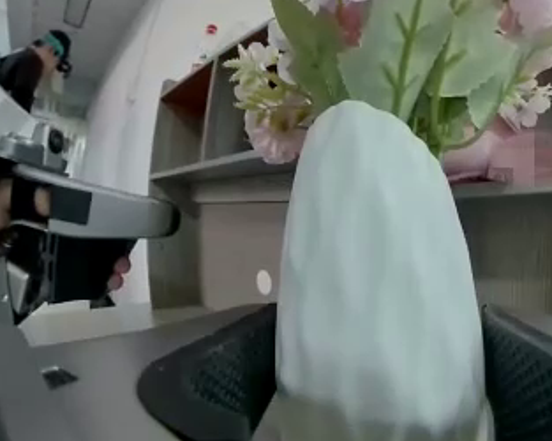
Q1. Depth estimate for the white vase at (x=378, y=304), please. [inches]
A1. Depth: 2.5 inches.

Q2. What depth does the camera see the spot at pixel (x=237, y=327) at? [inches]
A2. 3.2 inches or so.

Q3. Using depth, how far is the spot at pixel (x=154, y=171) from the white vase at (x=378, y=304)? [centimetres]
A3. Close to 76.0 centimetres.

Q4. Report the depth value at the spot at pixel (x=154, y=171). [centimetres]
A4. About 72.5 centimetres.

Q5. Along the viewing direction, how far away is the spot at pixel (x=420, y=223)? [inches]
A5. 2.5 inches.

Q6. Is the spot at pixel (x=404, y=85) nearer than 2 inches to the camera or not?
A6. No

